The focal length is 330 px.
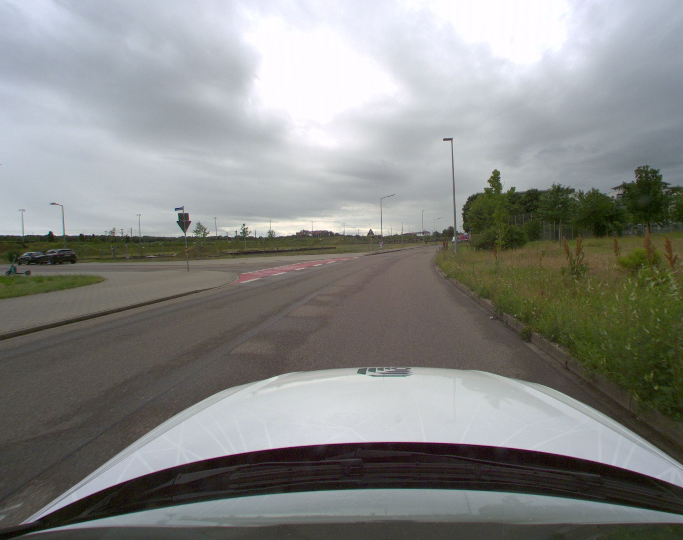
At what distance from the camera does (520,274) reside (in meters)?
8.62

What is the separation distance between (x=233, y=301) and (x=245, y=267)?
12350 millimetres

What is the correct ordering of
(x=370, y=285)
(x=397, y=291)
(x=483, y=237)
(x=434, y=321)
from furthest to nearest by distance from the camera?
(x=483, y=237), (x=370, y=285), (x=397, y=291), (x=434, y=321)

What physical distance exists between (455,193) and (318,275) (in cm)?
1186

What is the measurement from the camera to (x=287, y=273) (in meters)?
15.6

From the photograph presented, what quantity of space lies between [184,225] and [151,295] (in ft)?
40.4

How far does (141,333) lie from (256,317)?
5.94 feet

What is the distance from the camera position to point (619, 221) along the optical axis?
56868mm

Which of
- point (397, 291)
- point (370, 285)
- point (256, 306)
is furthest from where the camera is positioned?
point (370, 285)

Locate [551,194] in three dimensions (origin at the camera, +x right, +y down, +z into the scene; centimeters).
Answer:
(1714, -602, 2460)

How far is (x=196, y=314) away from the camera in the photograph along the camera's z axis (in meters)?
7.26

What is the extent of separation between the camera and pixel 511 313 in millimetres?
5565

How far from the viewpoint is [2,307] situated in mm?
8541

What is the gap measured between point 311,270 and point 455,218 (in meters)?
10.5

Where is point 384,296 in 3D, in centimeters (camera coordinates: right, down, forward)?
(114, 67, 842)

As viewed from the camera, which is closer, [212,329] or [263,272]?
[212,329]

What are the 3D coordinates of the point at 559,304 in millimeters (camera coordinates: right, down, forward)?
(2751, 433, 3900)

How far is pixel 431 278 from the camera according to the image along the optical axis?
12.1m

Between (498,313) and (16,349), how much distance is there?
7.69m

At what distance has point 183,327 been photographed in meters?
6.21

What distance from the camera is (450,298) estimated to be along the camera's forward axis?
25.6 ft

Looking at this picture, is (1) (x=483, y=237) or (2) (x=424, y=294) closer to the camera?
(2) (x=424, y=294)
